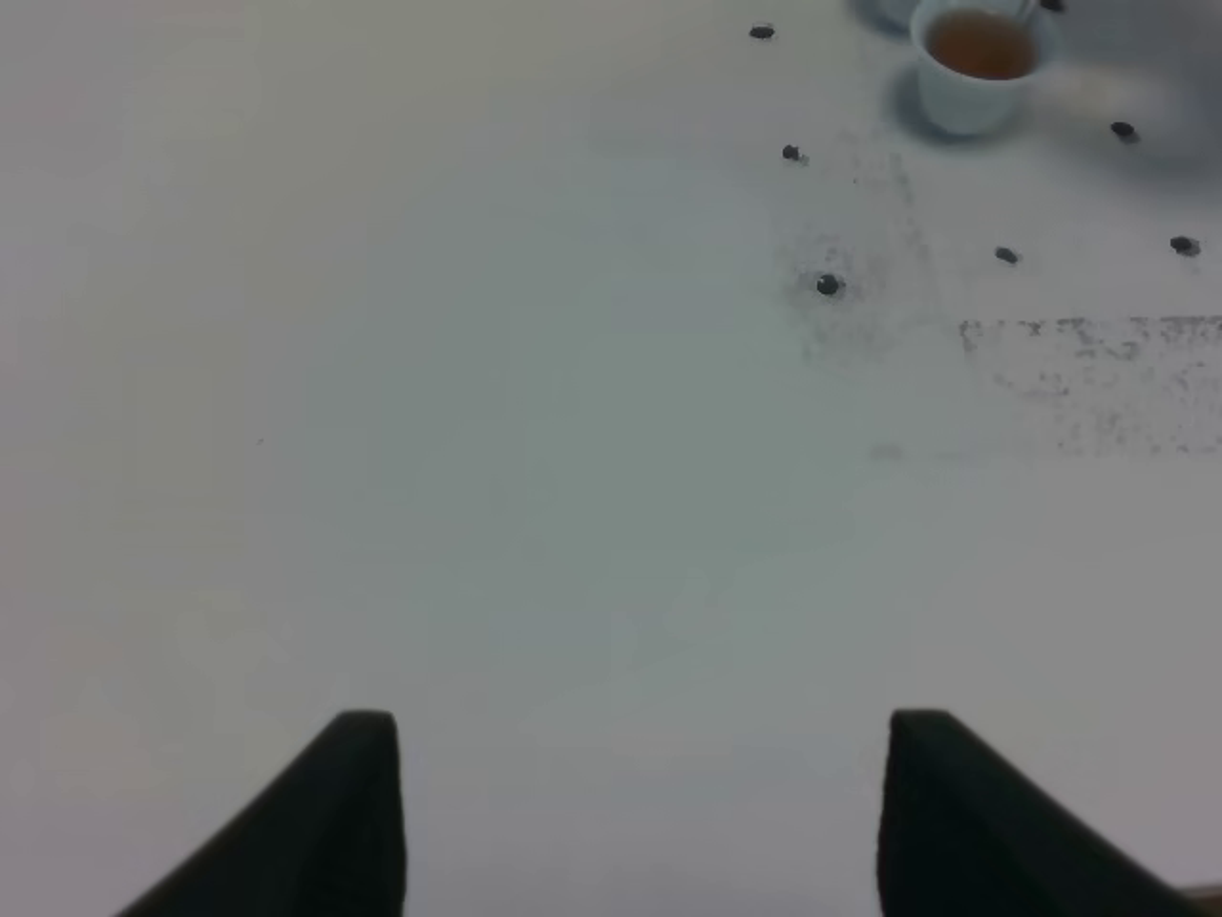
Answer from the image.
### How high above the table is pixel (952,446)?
around 0.0 centimeters

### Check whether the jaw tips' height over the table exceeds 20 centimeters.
no

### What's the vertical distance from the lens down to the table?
around 27.2 centimeters

